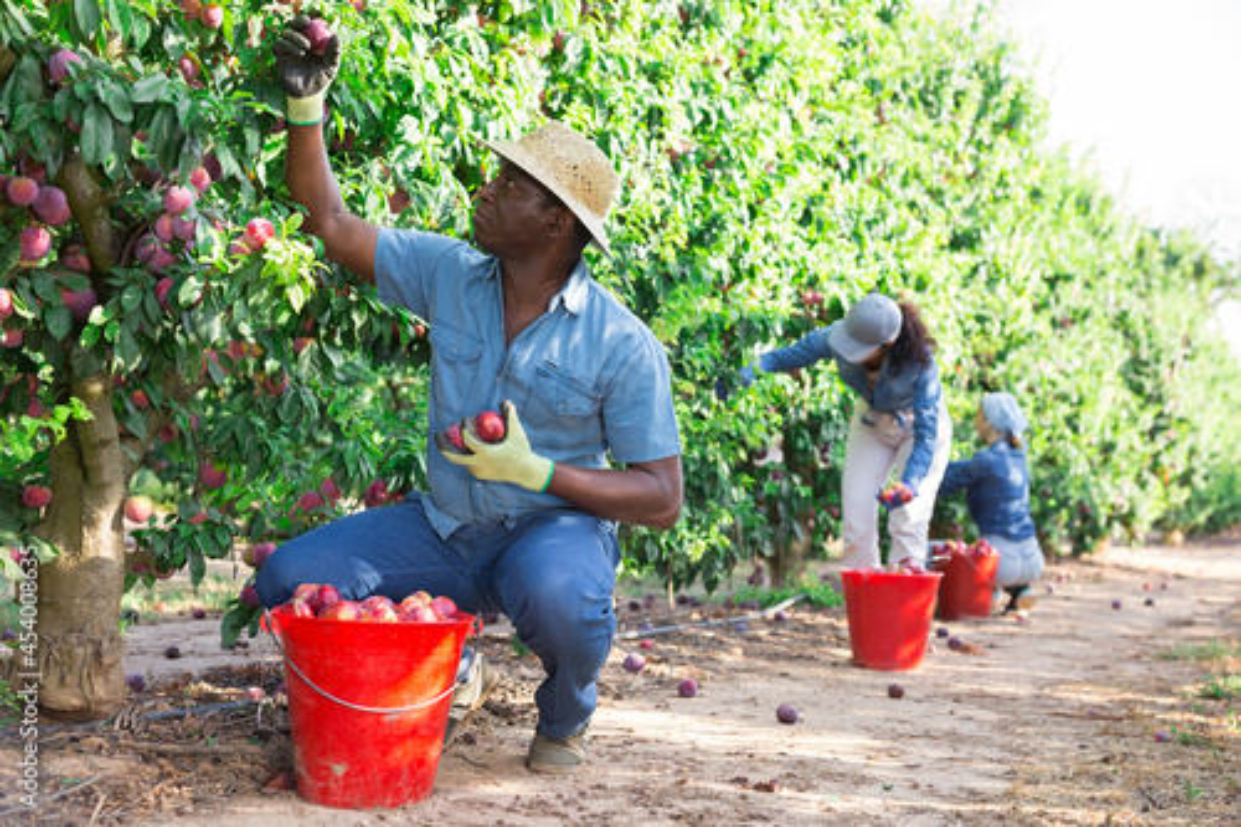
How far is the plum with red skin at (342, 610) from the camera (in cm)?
243.2
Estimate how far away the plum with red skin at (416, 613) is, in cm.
247.5
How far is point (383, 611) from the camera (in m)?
2.443
